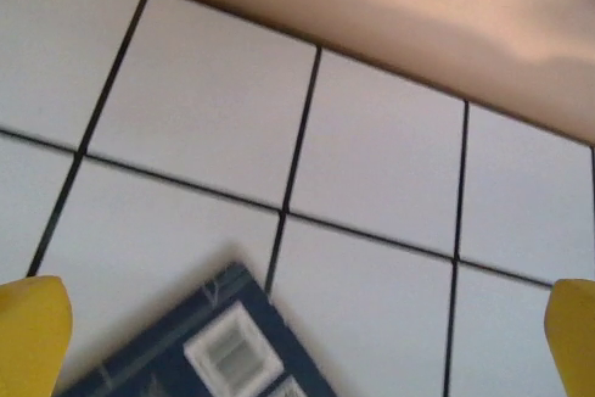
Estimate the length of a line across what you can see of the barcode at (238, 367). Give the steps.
True span ~ 3.5 cm
Opposite edges: (209, 325), (257, 394)
Span in the image = sqrt((257 - 209)**2 + (394 - 325)**2) = 84 px
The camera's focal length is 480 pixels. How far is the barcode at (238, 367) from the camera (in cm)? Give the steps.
Distance = focal length * true span / span in the image = 480 * 3.5 / 84 = 20.0 cm
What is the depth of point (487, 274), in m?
0.263
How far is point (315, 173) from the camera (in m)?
0.251
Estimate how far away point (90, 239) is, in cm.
20.8
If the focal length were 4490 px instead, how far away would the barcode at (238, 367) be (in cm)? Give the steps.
Distance = focal length * true span / span in the image = 4490 * 3.5 / 84 = 187.1 cm
